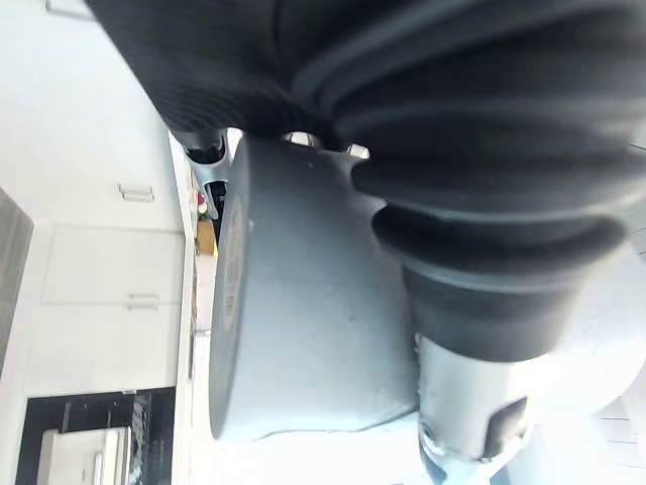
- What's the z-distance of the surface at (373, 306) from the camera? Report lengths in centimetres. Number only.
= 7.7
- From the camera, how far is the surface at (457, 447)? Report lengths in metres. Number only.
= 0.069
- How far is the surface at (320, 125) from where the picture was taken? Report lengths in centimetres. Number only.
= 8.2
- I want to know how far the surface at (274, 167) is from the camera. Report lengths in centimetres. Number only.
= 7.8
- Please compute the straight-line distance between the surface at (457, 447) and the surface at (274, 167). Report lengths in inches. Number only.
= 3.1
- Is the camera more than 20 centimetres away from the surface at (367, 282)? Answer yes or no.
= no
